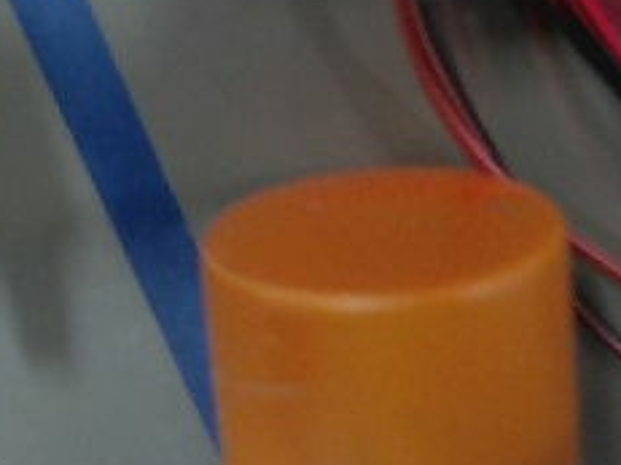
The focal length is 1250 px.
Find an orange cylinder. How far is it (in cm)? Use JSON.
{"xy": [391, 315], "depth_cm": 13.6}
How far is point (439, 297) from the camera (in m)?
0.137
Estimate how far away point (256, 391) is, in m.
0.145
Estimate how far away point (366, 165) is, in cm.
17.8
